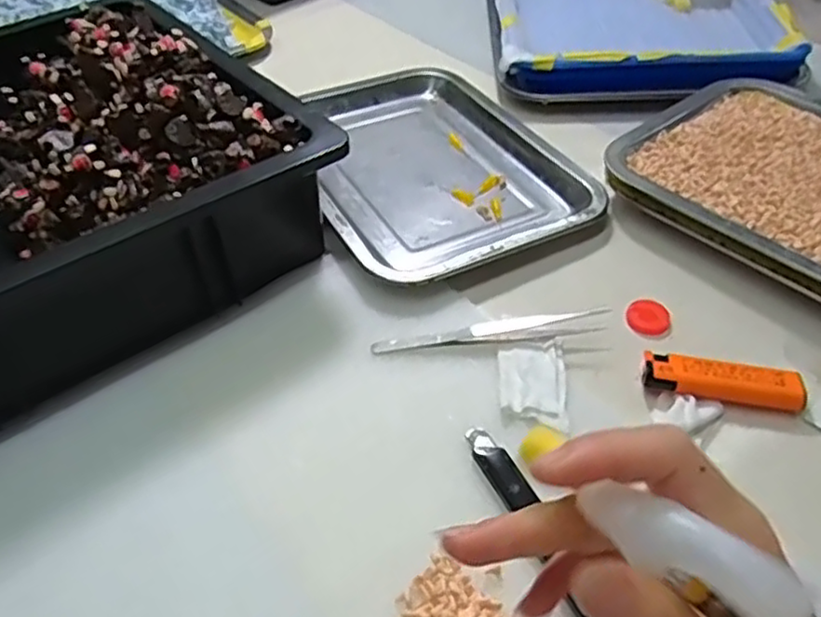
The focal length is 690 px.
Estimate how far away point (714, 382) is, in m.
0.366
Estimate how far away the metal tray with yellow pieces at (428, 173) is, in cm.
52.6
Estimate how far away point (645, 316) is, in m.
0.417
